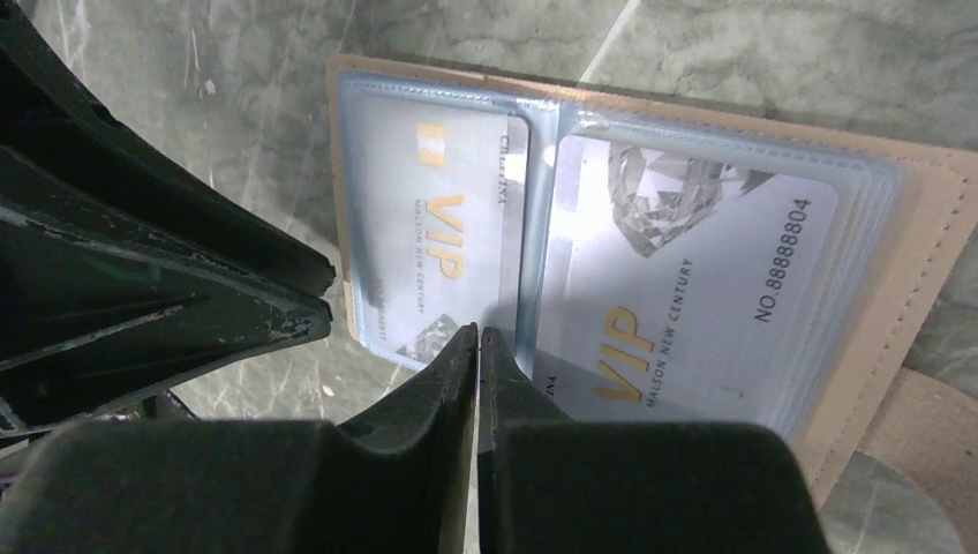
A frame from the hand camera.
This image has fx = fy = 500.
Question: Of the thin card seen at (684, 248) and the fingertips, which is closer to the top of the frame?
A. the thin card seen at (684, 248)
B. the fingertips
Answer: A.

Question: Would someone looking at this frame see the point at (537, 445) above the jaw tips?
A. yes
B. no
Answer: B.

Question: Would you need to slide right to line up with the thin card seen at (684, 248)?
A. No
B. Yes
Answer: B.

